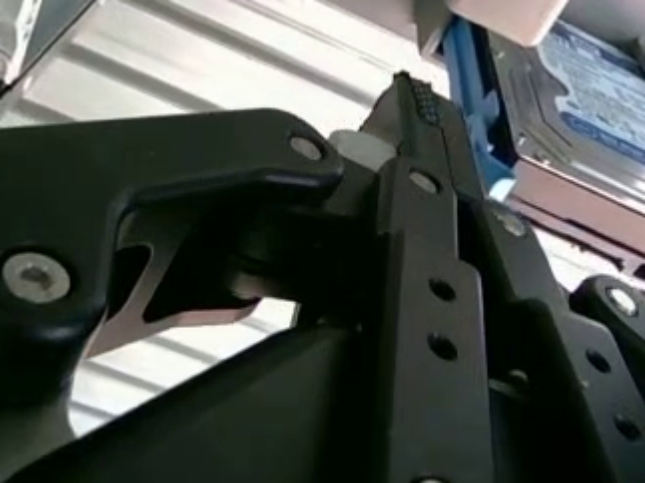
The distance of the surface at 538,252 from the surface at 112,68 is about 12 inches.
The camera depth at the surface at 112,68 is 15 inches.
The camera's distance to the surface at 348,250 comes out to 4 inches.
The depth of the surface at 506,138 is 9 inches.
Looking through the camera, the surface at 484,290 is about 4 inches away.
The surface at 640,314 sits 5 inches from the camera.
